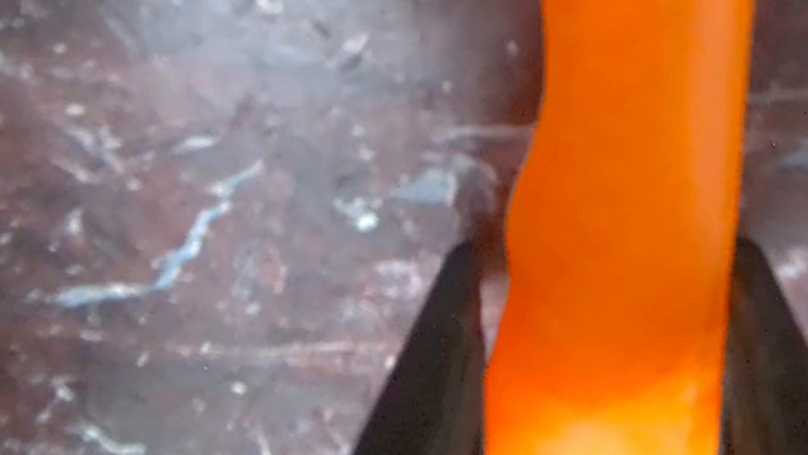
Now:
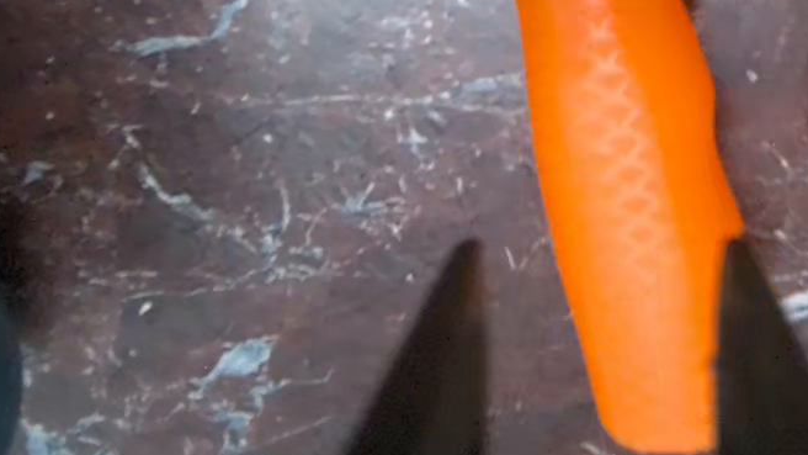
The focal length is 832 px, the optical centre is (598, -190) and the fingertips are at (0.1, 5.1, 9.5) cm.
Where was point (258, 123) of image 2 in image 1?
[223, 374]
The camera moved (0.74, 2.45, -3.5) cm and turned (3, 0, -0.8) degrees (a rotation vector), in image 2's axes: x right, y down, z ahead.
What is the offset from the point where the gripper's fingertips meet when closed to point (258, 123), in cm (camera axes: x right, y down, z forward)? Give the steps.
Match in image 1: (223, 374)
Lens distortion: small
Without the rotation = (223, 374) rotated by (-3, 0, 0.8) degrees = (200, 434)
Parallax in y = 434 - 123 = 311 px
Pixels from centre = 434 - (-190) = 624 px
Depth = (focal length × move down - pixels from centre × move ahead) / parallax = (832 × 2.45 - 624 × (-3.5)) / 311 = (2038.4 - (-2184)) / 311 = 4222.4 / 311 = 13.6 cm
Right of the camera ≈ -5.6 cm
Down from the camera ≈ 4.8 cm
From the fingertips = (right, down, depth) - fingertips = (-5.6, 4.8, 13.6) - (0.1, 5.1, 9.5) = (-5.7, -0.3, 4.1) cm
Would the fingertips close on that exact spot? no
